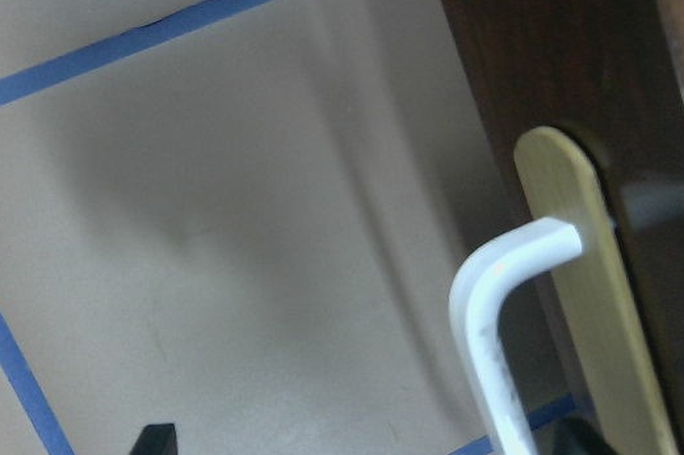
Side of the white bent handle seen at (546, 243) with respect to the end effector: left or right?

Going by the photo, right.

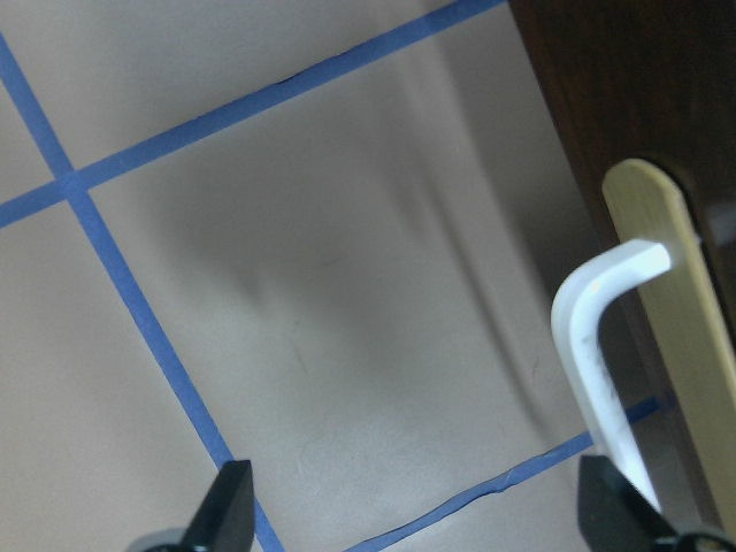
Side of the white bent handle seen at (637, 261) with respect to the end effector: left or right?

Going by the photo, right.

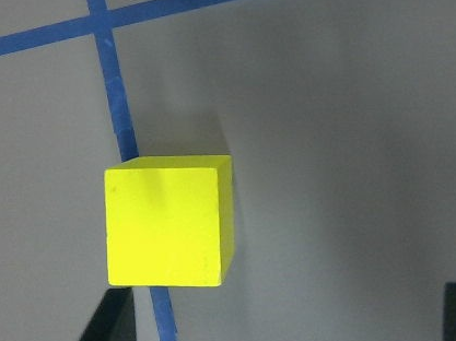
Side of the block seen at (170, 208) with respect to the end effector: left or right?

Going by the photo, left.

